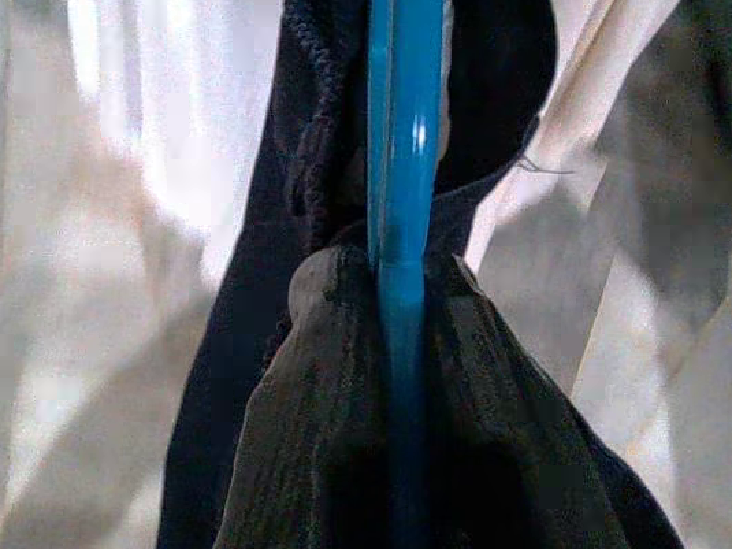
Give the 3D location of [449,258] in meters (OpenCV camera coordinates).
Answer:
(0.013, -0.003, 0.088)

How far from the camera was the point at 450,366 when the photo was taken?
0.067 meters

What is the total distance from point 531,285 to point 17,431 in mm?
697

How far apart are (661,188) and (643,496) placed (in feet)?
3.186

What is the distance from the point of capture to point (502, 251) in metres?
0.834

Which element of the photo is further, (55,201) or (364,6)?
(55,201)

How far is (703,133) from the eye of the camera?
965 mm

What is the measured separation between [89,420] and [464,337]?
701 millimetres

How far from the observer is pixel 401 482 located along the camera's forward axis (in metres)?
0.070

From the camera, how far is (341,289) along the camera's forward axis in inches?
3.20

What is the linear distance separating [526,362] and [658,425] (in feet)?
2.815

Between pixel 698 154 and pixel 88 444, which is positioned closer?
pixel 88 444

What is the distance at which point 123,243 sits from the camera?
2.402 ft

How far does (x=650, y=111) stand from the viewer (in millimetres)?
960

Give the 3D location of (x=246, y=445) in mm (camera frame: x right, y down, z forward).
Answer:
(-13, 19, 60)

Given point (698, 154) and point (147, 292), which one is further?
point (698, 154)

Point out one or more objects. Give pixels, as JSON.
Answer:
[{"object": "blue hanger", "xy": [402, 103]}]

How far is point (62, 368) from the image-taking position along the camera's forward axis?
67.0 centimetres
